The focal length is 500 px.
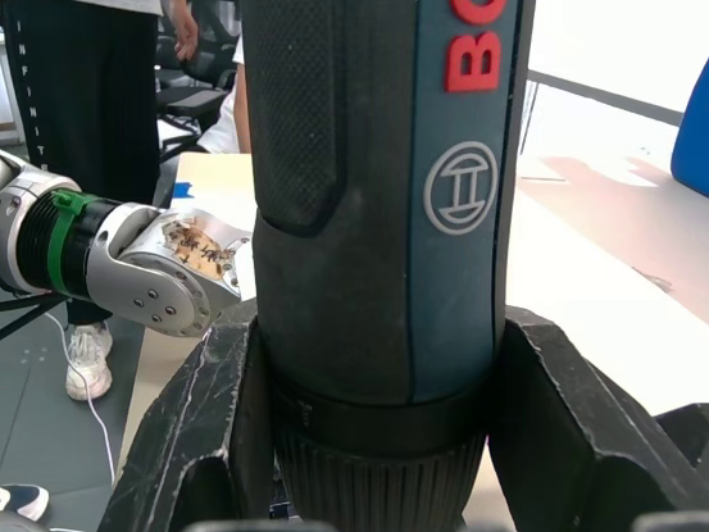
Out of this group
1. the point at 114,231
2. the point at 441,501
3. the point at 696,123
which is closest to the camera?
the point at 441,501

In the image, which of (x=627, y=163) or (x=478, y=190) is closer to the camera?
(x=478, y=190)

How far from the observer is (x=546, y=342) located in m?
0.07

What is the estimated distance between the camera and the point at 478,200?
0.06 meters

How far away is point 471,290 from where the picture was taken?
2.63 inches

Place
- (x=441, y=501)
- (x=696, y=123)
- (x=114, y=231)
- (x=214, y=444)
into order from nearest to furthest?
(x=214, y=444) < (x=441, y=501) < (x=114, y=231) < (x=696, y=123)

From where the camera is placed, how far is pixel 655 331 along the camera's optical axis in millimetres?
349

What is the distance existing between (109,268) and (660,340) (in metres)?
0.34

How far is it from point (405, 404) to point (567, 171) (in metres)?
0.69

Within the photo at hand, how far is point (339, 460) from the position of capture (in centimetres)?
7.6

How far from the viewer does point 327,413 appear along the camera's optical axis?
0.239 ft

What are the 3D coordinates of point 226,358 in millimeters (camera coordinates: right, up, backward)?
(-17, -12, -68)

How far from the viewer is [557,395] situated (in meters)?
0.06

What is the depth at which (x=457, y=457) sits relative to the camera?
79 mm

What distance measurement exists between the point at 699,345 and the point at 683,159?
0.42 m

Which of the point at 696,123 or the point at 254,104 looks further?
the point at 696,123

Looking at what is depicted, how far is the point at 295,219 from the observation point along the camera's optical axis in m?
0.06

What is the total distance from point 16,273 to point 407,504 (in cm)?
25.1

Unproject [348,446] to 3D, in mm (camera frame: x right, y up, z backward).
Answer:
(-1, -27, -75)

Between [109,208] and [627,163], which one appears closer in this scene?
[109,208]

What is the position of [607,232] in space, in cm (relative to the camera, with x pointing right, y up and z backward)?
(24.8, 3.3, -50.0)

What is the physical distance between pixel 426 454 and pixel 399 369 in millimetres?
17
